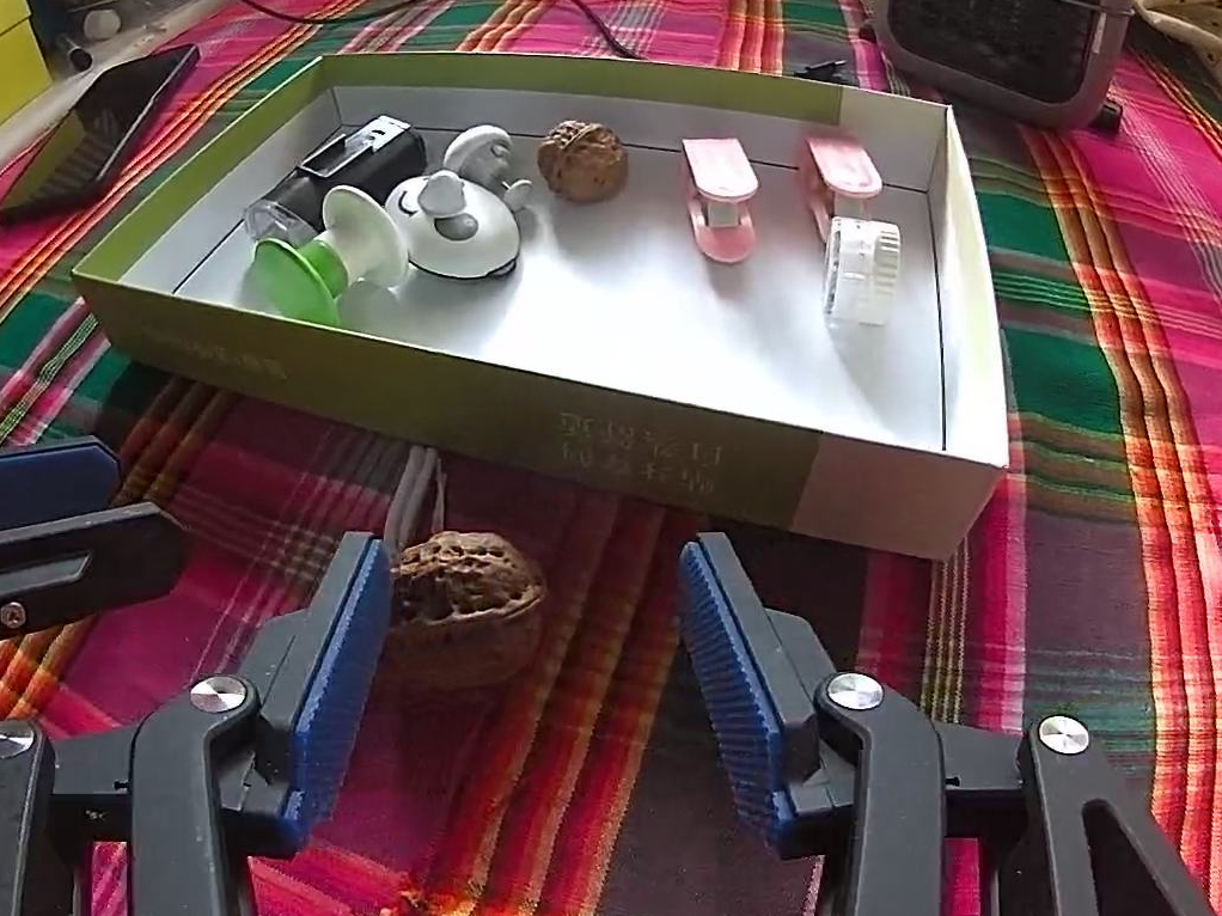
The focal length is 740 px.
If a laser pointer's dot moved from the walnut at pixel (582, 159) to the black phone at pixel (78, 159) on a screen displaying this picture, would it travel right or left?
left
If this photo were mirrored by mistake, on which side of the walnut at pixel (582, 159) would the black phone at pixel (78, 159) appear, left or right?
right
